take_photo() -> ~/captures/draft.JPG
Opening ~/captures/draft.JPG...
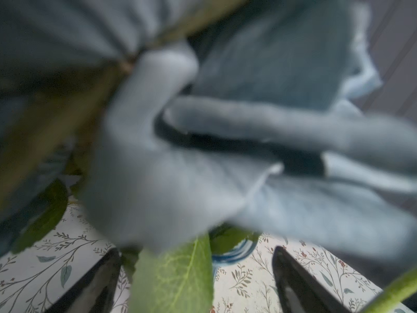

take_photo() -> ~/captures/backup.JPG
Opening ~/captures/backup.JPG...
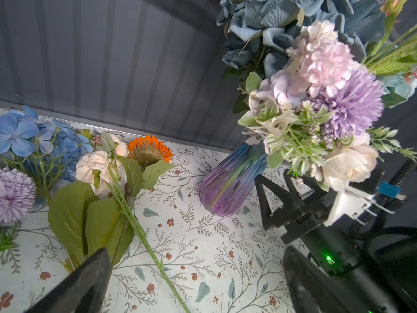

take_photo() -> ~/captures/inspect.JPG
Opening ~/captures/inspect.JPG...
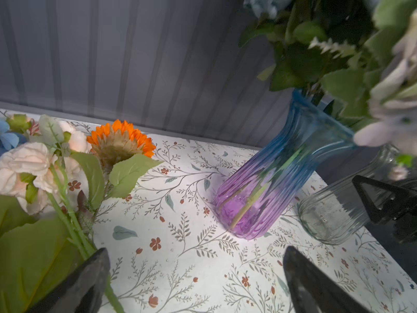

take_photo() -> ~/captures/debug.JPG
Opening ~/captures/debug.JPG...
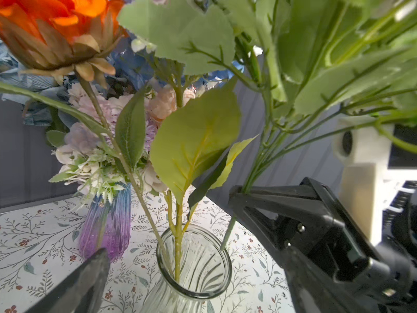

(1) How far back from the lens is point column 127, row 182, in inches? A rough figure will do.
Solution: 9 inches
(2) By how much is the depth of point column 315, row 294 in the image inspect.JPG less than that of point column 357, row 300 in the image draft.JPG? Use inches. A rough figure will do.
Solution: 13 inches
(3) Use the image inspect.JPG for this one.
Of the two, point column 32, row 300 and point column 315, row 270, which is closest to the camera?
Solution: Point column 315, row 270
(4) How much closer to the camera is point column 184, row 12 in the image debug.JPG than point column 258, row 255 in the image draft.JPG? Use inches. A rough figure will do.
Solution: 12 inches
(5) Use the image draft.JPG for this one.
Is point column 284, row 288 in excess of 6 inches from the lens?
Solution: No
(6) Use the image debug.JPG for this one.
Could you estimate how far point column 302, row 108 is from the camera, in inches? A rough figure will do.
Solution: 4 inches
